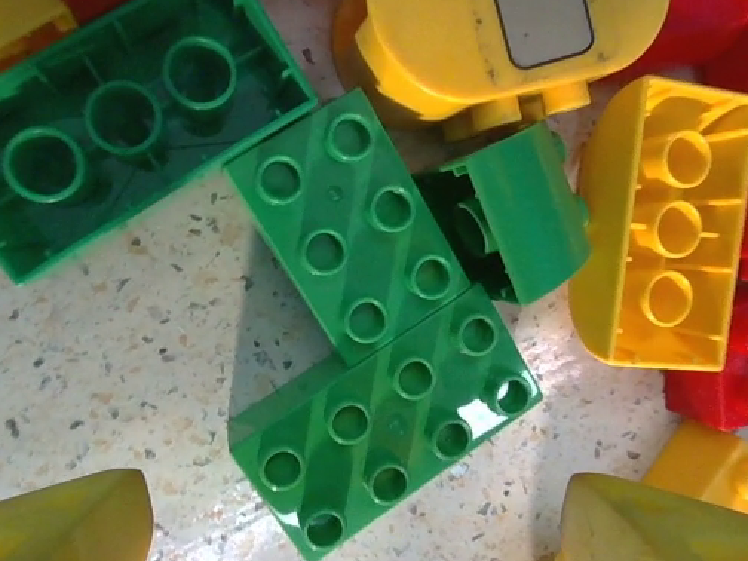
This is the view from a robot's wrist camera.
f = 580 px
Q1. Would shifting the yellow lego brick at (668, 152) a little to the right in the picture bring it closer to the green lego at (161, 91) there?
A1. no

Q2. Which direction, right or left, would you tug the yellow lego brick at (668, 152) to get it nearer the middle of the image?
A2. left

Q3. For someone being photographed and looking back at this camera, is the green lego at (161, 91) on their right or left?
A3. right

